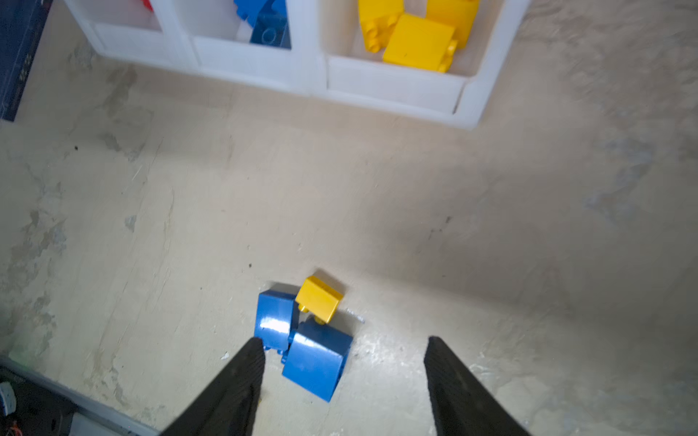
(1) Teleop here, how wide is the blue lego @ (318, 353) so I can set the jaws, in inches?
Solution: approximately 1.5 inches
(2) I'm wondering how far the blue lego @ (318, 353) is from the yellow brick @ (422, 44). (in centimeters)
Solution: approximately 21.0 centimeters
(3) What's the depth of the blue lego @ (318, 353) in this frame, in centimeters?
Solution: approximately 17.0 centimeters
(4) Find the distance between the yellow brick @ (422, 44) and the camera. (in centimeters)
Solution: approximately 16.6 centimeters
